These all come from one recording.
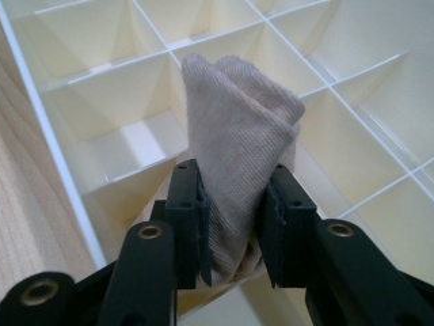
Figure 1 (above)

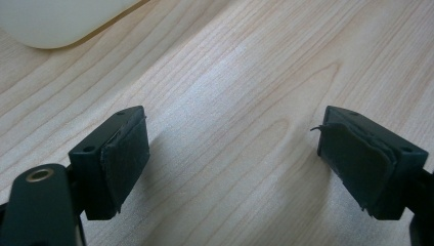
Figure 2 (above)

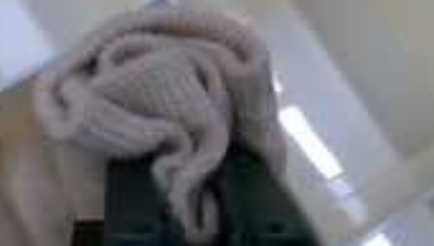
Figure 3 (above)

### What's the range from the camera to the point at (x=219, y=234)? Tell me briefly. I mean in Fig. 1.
The depth of the point at (x=219, y=234) is 8.5 centimeters.

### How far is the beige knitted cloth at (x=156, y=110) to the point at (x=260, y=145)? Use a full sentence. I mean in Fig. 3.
The segment joining the beige knitted cloth at (x=156, y=110) and the point at (x=260, y=145) has a length of 1.9 centimeters.

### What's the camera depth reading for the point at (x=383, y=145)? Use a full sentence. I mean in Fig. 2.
The camera is separated from the point at (x=383, y=145) by 6.2 centimeters.

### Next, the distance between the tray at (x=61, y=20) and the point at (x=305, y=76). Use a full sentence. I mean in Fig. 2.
The Euclidean distance from the tray at (x=61, y=20) to the point at (x=305, y=76) measures 13.9 centimeters.

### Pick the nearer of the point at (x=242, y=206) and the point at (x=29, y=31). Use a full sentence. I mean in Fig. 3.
Between the point at (x=242, y=206) and the point at (x=29, y=31), the one more in the foreground is the point at (x=242, y=206).

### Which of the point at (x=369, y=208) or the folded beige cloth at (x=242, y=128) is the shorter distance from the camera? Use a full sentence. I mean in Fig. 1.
The nearer to the camera, of the point at (x=369, y=208) and the folded beige cloth at (x=242, y=128), is the folded beige cloth at (x=242, y=128).

